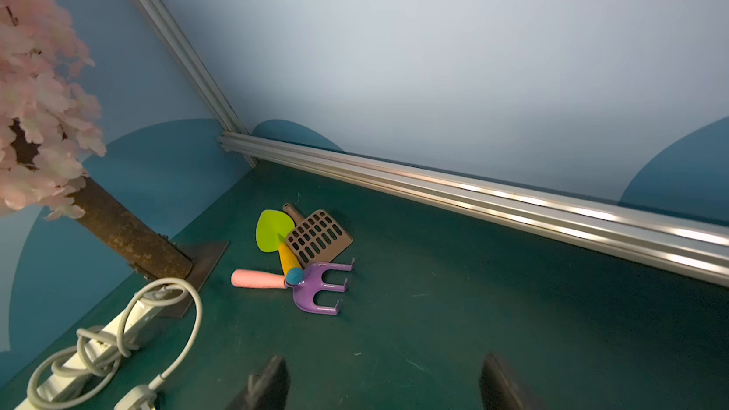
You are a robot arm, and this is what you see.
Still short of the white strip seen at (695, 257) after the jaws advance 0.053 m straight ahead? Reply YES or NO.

YES

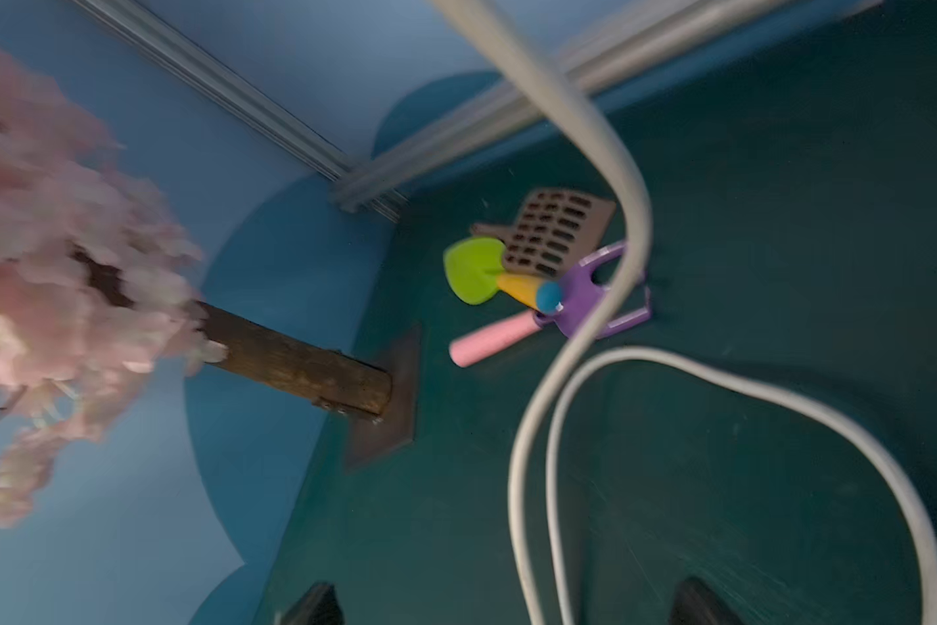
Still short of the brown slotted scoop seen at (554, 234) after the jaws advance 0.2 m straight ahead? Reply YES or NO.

YES

